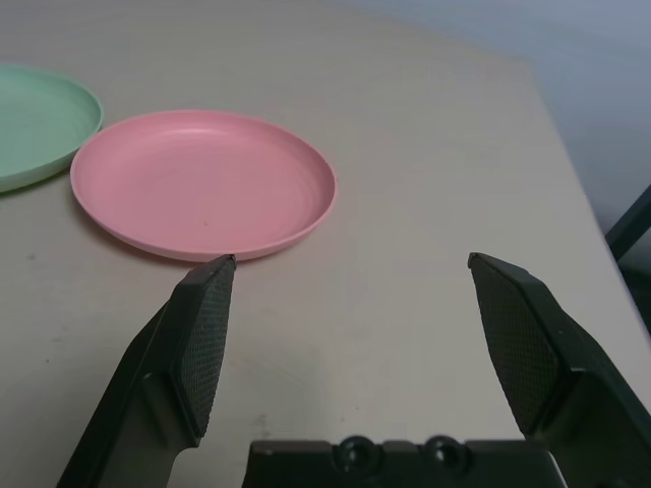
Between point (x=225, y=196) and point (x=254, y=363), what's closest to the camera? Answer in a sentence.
Pretty sure it's point (x=254, y=363).

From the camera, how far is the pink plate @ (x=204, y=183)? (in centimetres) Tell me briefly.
Roughly 31.6 centimetres from the viewpoint.

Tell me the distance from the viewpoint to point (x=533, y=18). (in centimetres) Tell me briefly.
Roughly 74.3 centimetres from the viewpoint.

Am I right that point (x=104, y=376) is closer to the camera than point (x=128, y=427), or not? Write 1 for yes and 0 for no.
0

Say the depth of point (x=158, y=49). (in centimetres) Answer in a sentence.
I'd estimate 49.4 centimetres.

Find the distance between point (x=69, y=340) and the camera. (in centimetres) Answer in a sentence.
Point (x=69, y=340) sits about 20.7 centimetres away.

